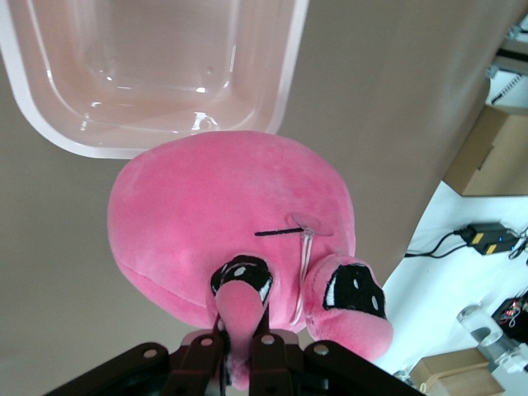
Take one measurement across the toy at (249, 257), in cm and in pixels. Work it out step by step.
True size ~ 14.2 cm
Endpoints: (144, 294), (352, 223)
Size in the image = sqrt((352 - 144)**2 + (294 - 223)**2) = 220 px
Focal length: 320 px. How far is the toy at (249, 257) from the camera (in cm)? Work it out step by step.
Depth = focal length * true size / size in the image = 320 * 14.2 / 220 = 20.7 cm
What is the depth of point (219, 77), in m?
0.428
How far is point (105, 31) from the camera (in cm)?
36.6
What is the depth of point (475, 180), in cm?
63.0
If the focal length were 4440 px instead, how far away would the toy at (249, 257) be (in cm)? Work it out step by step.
Depth = focal length * true size / size in the image = 4440 * 14.2 / 220 = 286.6 cm
